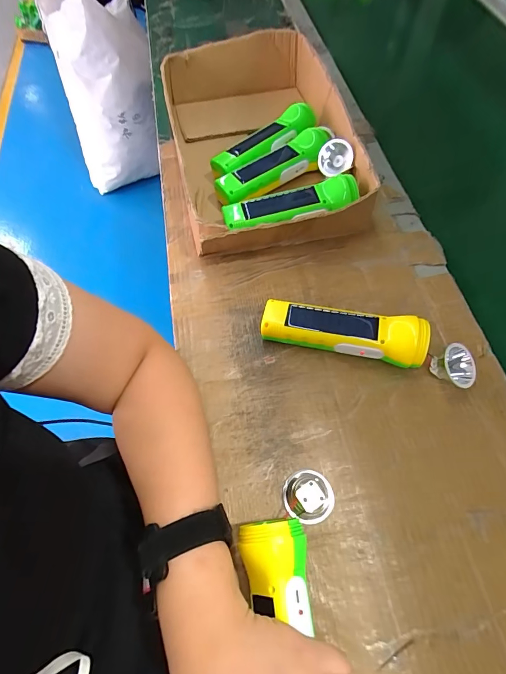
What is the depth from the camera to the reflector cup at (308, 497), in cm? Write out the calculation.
Opposite edges: (308, 469), (308, 525)
Actual span across the line of sight ~ 4.9 cm
Span in the image = 525 - 469 = 56 px
Focal length ~ 350 px
Distance = focal length * actual span / span in the image = 350 * 4.9 / 56 = 30.6 cm
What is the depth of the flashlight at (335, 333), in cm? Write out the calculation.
Opposite edges: (260, 325), (429, 344)
Actual span across the line of sight ~ 17.9 cm
Span in the image = sqrt((429 - 260)**2 + (344 - 325)**2) = 170 px
Distance = focal length * actual span / span in the image = 350 * 17.9 / 170 = 36.9 cm
